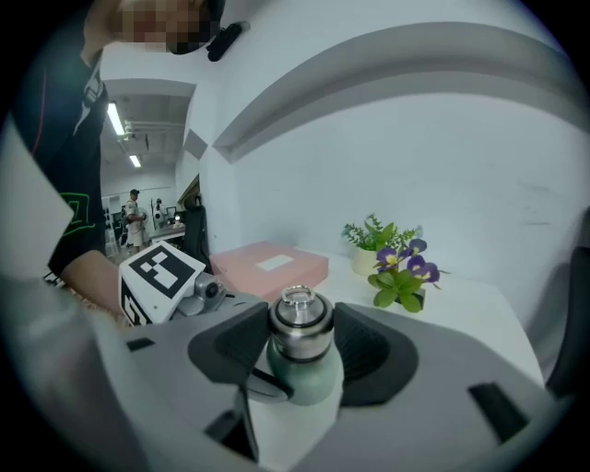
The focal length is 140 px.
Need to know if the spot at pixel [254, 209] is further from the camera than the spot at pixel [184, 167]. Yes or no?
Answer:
no
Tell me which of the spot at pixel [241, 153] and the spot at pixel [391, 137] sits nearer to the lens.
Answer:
spot at pixel [391, 137]
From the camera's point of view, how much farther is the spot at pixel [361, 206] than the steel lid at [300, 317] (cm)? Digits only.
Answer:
36.6
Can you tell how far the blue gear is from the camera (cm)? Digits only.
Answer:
blue gear not visible
